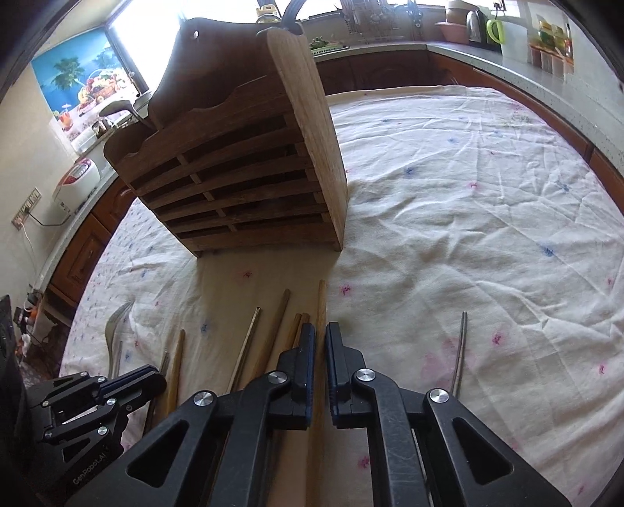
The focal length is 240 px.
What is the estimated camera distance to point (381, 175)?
192 mm

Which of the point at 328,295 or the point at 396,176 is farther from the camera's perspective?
the point at 396,176

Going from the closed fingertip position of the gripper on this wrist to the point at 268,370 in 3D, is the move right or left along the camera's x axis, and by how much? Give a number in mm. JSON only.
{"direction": "left", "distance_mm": 29}

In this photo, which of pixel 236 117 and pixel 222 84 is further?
pixel 222 84

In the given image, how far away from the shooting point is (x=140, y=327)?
0.177m

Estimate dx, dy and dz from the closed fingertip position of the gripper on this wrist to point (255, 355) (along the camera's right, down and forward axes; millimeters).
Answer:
(-38, 16, 5)

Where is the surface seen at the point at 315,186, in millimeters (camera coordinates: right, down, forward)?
(-1, -42, 120)

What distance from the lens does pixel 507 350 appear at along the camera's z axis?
9.0cm

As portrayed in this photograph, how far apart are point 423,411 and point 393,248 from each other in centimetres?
10.4

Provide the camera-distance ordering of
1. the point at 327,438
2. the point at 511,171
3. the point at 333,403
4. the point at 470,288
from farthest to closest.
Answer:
the point at 511,171
the point at 470,288
the point at 327,438
the point at 333,403

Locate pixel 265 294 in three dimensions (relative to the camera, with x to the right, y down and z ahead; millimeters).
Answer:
(-35, 18, 157)

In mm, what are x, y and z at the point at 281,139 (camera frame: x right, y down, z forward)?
(-16, -59, 98)

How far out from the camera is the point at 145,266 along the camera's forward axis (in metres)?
0.229

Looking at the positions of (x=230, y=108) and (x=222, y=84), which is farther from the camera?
(x=222, y=84)

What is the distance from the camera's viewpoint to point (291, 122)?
90 mm

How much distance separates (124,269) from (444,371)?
35.8cm

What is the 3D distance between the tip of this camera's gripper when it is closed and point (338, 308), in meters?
0.018

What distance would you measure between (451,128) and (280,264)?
24.7 centimetres

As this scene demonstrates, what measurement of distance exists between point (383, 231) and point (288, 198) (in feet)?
0.223

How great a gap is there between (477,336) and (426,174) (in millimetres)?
139

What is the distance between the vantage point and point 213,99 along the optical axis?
4.40 inches

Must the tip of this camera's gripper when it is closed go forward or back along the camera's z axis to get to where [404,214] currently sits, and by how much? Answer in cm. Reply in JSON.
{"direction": "forward", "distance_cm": 3.1}

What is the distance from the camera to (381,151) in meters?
0.215

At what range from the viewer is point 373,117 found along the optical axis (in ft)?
0.884

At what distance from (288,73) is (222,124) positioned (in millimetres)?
39

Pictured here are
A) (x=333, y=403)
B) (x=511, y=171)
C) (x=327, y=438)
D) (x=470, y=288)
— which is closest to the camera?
(x=333, y=403)

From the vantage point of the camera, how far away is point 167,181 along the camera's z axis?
12.8 centimetres
